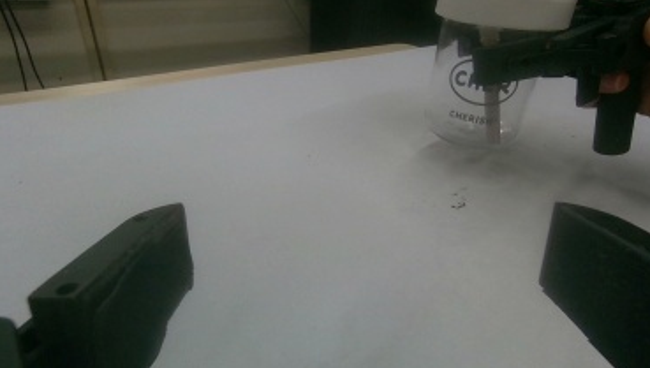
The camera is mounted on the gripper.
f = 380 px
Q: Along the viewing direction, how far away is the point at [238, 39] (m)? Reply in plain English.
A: Depth: 1.625 metres.
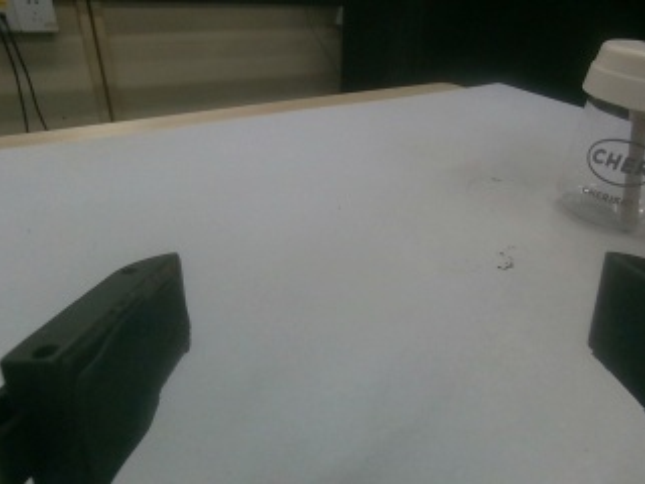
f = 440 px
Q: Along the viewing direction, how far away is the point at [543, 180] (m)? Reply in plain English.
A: Depth: 0.363 metres.
